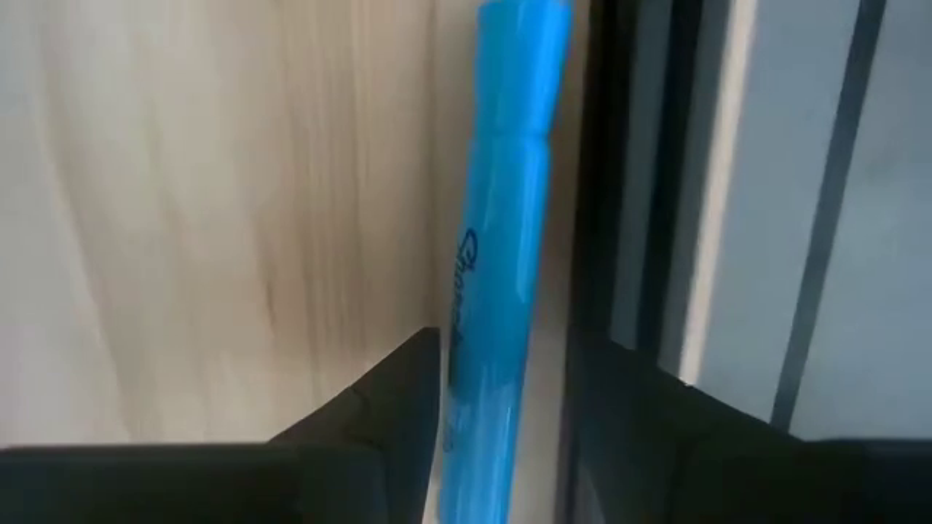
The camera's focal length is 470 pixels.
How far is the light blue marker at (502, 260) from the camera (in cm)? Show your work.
Physical size ≈ 1.6 cm
Edges: (457, 257), (537, 264)
Size in pixels = sqrt((537 - 457)^2 + (264 - 257)^2) = 80 px
Distance = focal length * physical size / size in pixels = 470 * 1.6 / 80 = 9.4 cm
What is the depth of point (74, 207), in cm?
9.1
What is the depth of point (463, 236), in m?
0.09
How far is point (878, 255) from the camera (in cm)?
13.1
